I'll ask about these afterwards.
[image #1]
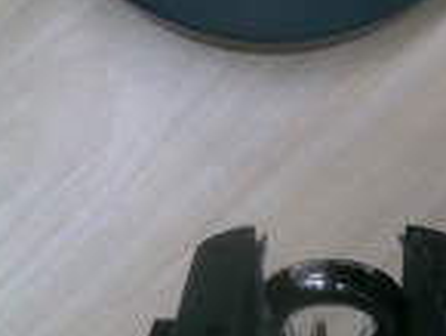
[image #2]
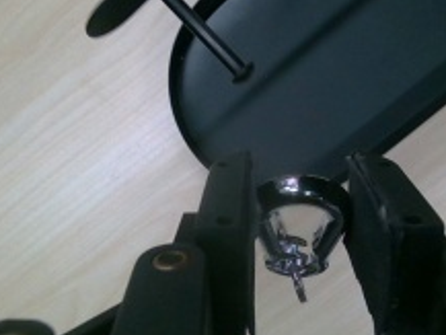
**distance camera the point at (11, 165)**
roughly 33.5 cm

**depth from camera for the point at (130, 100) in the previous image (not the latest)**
roughly 21.3 cm

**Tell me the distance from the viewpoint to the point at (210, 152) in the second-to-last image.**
roughly 21.2 cm

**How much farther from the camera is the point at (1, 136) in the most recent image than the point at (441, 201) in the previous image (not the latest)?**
12.6 cm

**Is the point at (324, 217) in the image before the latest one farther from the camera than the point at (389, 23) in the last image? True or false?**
false

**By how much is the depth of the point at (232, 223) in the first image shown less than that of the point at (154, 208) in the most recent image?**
11.6 cm

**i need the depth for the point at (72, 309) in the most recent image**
roughly 34.2 cm

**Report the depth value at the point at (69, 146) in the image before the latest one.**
roughly 21.4 cm

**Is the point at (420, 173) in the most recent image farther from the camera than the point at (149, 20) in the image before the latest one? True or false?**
true

